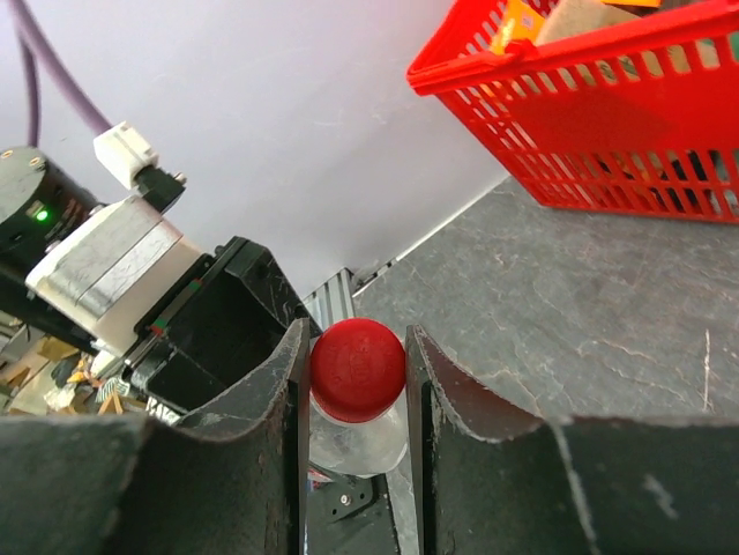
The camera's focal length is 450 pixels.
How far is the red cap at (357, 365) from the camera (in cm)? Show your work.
Real size ≈ 3.2 cm
Edges: (357, 318), (357, 422)
Size in the image = 422 − 318 = 104 px
Depth = focal length × real size / size in the image = 450 × 3.2 / 104 = 13.8 cm
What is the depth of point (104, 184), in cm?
64.6
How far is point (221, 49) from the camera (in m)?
0.566
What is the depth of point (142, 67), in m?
0.566
